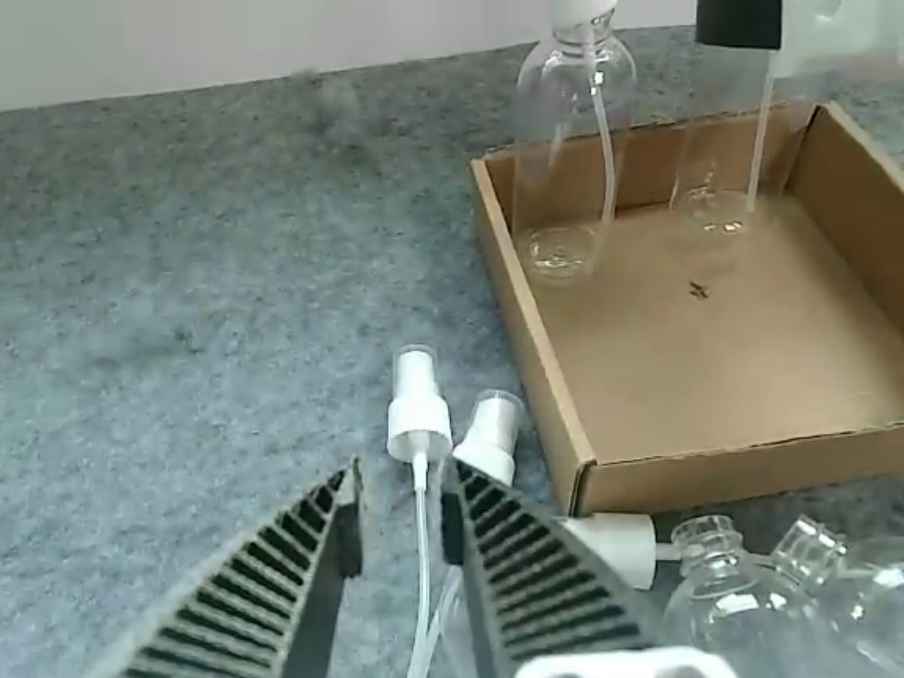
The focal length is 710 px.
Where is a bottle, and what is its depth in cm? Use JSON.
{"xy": [577, 77], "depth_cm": 23.9}
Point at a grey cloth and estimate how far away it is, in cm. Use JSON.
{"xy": [161, 294], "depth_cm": 31.9}
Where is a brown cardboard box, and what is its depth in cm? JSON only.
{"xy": [692, 378], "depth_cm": 26.6}
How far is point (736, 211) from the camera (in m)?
0.290
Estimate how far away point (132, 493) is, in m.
0.259
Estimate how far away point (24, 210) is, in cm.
36.4
